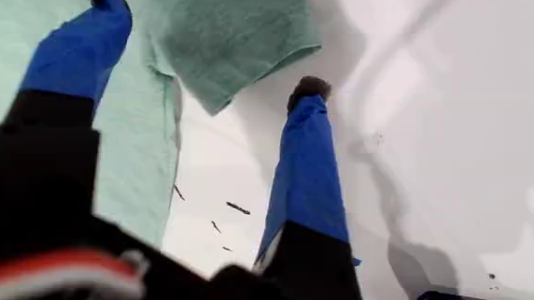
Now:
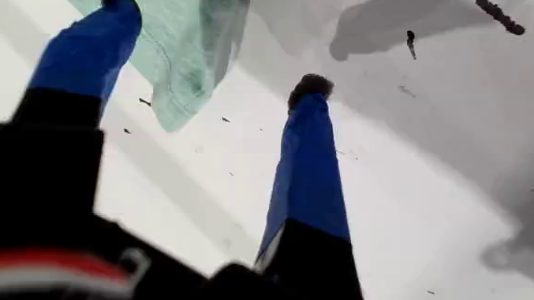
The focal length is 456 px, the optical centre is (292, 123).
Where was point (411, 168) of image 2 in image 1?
[252, 243]
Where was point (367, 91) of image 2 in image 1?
[210, 207]
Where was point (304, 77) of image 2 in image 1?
moved
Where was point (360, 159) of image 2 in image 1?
[228, 246]
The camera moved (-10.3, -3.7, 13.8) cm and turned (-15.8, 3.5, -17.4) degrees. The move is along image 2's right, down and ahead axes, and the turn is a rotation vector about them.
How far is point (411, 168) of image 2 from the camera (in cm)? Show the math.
Same point in image 1: (252, 243)
Lens distortion: small
Corrected for the turn = (252, 243) rotated by (15.8, -3.5, 17.4) degrees = (211, 96)
Parallax in x = 211 - 411 = -200 px
Pixels from centre = 211 - 292 = -81 px
Depth = (focal length * move right - pixels from centre * move ahead) / parallax = (456 * (-10.3) - (-81) * 13.8) / (-200) = (-4696.8 - (-1117.8)) / (-200) = -3579 / (-200) = 17.9 cm
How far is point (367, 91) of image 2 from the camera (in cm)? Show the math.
Same point in image 1: (210, 207)
Lens distortion: small
Corrected for the turn = (210, 207) rotated by (15.8, -3.5, 17.4) degrees = (179, 49)
Parallax in x = 179 - 367 = -188 px
Pixels from centre = 179 - 292 = -113 px
Depth = (focal length * move right - pixels from centre * move ahead) / parallax = (456 * (-10.3) - (-113) * 13.8) / (-188) = (-4696.8 - (-1559.4)) / (-188) = -3137.4 / (-188) = 16.7 cm
